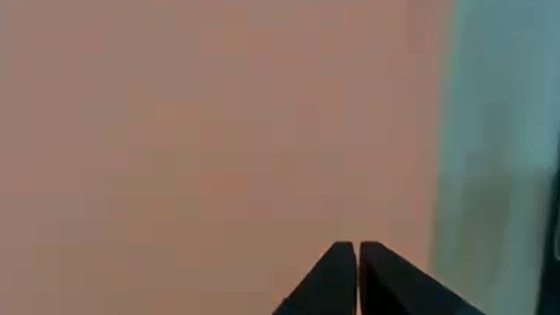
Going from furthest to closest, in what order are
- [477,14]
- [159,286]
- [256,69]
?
1. [477,14]
2. [256,69]
3. [159,286]

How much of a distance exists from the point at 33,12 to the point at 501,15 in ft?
0.589

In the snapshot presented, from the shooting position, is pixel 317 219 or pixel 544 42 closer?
pixel 317 219

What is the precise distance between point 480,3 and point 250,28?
0.326 ft

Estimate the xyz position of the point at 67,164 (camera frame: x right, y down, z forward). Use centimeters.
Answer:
(-6.7, 0.2, 15.4)

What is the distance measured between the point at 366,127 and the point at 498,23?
79mm

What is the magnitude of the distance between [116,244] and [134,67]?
2.33 inches

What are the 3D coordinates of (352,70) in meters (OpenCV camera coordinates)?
(0.028, -0.032, 0.182)

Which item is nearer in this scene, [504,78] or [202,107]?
[202,107]

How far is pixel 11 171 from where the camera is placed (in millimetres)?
150

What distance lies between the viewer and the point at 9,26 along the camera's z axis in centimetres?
16.1

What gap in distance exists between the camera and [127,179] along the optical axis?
6.14 inches

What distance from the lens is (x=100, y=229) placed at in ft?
0.494

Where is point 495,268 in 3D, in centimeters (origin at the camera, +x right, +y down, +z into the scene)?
(8.0, 4.1, 17.2)

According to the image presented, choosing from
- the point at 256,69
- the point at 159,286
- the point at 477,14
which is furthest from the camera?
the point at 477,14

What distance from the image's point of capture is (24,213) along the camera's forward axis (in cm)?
14.8

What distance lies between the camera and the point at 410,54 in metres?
0.188

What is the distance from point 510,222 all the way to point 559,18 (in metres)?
0.097

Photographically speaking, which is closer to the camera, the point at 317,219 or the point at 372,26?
the point at 317,219

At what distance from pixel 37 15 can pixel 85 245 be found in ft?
0.257

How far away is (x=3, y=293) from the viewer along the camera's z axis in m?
0.141

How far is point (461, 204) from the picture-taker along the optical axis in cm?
17.6

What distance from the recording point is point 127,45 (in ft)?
0.549
